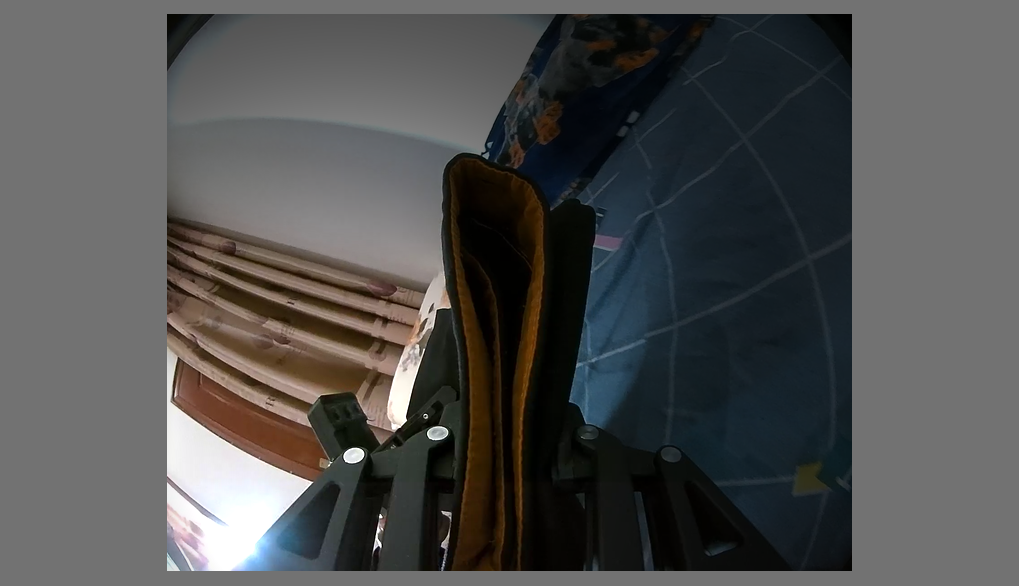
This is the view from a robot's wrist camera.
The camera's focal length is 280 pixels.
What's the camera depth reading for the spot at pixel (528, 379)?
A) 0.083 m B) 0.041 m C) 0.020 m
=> A
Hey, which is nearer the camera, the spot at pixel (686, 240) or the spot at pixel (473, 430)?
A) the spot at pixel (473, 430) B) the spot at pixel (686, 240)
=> A
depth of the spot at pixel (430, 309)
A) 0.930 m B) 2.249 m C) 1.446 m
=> A
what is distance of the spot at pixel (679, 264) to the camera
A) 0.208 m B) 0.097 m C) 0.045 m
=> A
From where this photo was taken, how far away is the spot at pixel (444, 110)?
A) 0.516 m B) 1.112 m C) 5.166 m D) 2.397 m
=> A
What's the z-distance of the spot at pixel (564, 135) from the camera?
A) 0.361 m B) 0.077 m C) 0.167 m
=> A
